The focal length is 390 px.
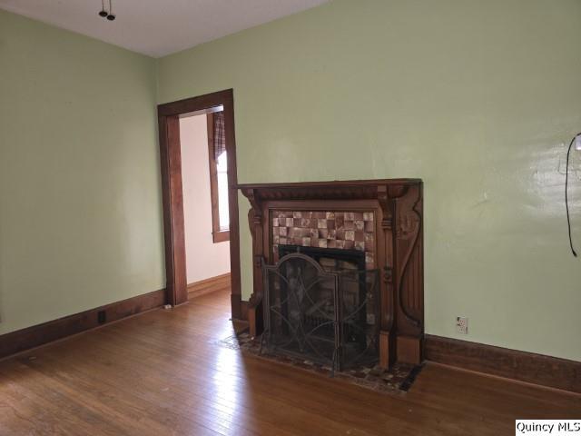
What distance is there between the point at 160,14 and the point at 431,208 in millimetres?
2549

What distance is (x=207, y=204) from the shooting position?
4.95m

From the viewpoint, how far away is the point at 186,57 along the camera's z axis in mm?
3875

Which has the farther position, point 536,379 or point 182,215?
point 182,215

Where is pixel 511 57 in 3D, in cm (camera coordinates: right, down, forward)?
(132, -95, 234)

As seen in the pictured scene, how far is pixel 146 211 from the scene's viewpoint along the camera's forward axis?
4.09 m

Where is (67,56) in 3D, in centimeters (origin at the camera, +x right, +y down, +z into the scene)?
(-192, -139, 338)

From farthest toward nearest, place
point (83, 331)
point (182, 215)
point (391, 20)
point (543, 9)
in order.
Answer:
1. point (182, 215)
2. point (83, 331)
3. point (391, 20)
4. point (543, 9)

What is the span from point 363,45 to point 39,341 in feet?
11.3

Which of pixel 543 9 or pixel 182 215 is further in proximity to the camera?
pixel 182 215

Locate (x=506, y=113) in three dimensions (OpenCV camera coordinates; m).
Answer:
(1.30, -0.63, 2.37)

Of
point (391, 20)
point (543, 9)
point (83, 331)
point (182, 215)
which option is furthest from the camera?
point (182, 215)

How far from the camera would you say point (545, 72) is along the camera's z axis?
2.25 m

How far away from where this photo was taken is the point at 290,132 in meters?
3.26

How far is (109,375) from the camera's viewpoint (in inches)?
106

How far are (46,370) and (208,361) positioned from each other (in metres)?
1.14

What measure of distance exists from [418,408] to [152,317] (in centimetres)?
270

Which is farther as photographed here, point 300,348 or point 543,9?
point 300,348

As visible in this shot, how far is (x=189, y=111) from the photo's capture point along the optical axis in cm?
390

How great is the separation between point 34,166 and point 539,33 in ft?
12.0

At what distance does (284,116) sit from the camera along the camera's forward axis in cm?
328

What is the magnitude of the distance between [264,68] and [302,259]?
1.67 m

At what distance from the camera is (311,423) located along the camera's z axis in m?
2.08
